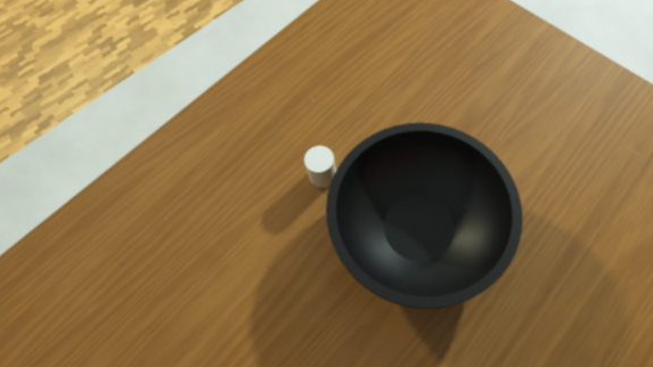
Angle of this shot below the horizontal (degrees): 66
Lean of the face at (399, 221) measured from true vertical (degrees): 90
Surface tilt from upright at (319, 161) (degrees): 90
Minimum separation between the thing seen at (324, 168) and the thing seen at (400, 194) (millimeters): 9
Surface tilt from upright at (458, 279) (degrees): 40
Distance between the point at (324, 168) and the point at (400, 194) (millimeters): 46
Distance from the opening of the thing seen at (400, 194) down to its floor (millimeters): 31
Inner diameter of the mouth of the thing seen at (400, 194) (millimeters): 86
